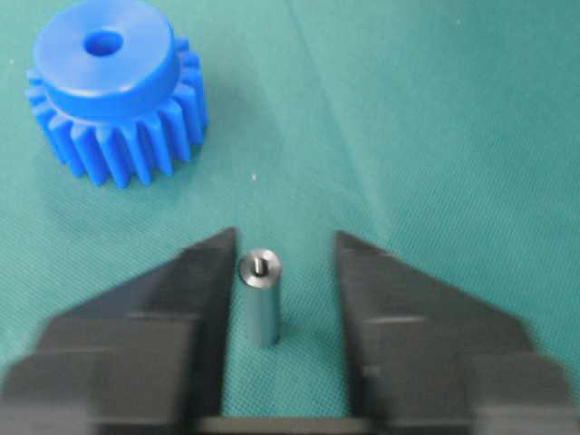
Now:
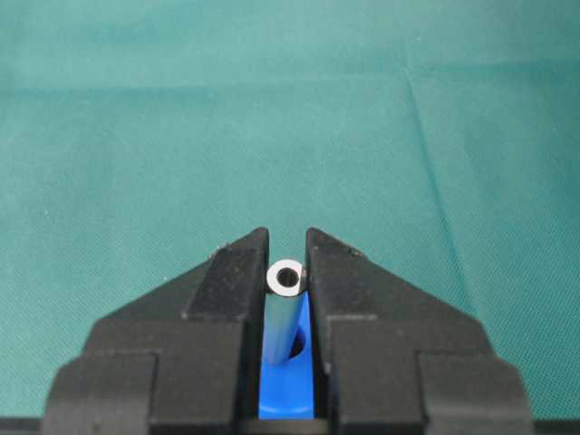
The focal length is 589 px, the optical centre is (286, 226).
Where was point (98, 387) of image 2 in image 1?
on the gripper
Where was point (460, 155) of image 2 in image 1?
out of view
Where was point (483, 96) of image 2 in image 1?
out of view
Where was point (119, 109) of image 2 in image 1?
out of view
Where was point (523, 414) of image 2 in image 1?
on the gripper
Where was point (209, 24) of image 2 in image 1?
out of view
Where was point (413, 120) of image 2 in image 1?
out of view
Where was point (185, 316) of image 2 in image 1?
on the gripper
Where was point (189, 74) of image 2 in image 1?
out of view
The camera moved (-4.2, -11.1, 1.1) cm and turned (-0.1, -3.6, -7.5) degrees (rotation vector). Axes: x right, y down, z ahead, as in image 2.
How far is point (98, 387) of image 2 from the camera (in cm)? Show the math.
In image 1: it moves with the camera, so can't triangulate
Depth by eye ~ 7.9 cm
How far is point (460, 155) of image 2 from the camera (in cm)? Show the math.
In image 1: out of view, so can't triangulate
Depth by eye ~ 29.6 cm
